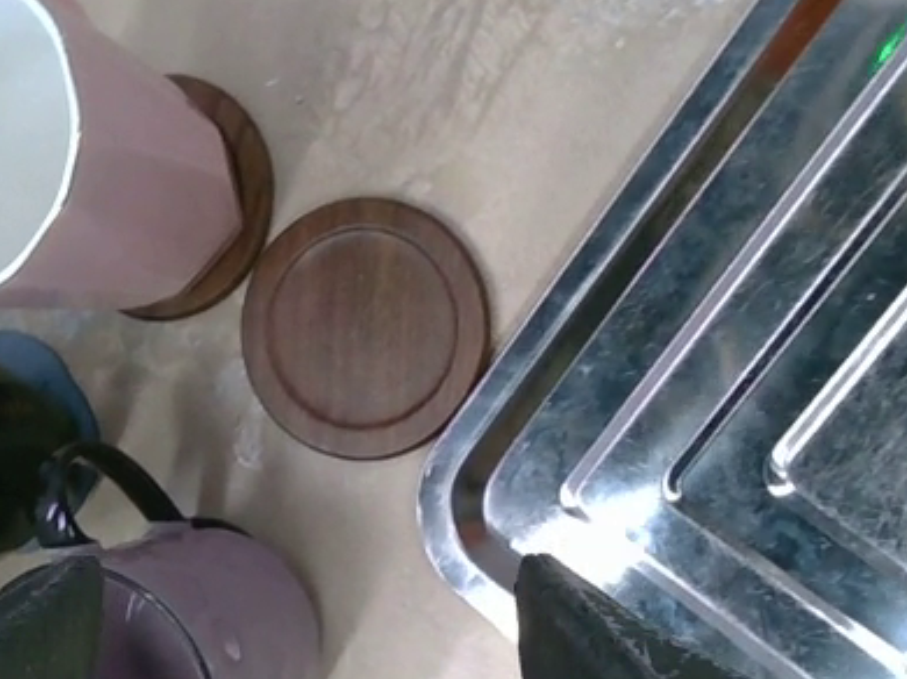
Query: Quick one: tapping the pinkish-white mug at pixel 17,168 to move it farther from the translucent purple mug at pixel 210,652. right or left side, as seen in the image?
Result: Right
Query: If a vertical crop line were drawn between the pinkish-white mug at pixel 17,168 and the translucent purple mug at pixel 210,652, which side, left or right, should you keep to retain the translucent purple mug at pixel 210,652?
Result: Right
